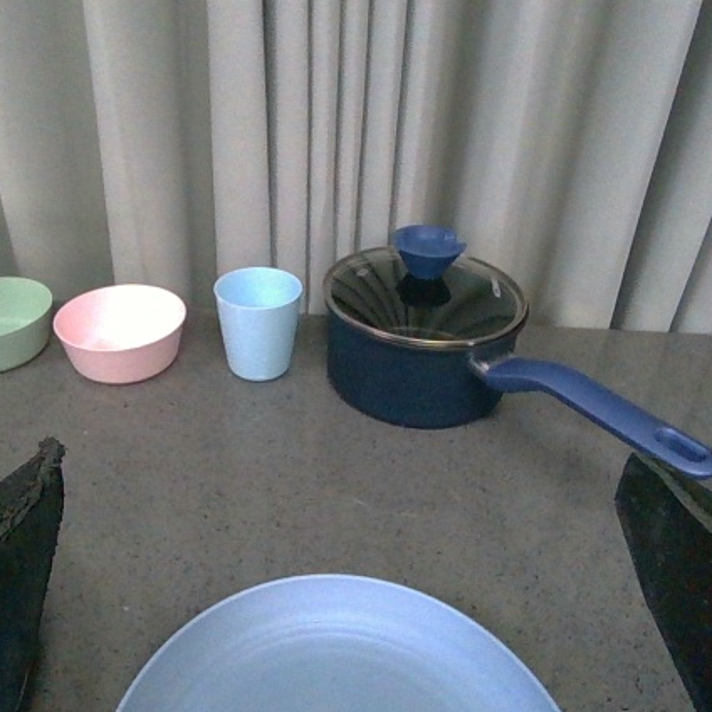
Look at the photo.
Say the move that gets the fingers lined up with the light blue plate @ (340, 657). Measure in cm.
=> 2.3 centimetres to the right, 26.7 centimetres down
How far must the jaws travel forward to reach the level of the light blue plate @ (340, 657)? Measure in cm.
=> around 14.5 centimetres
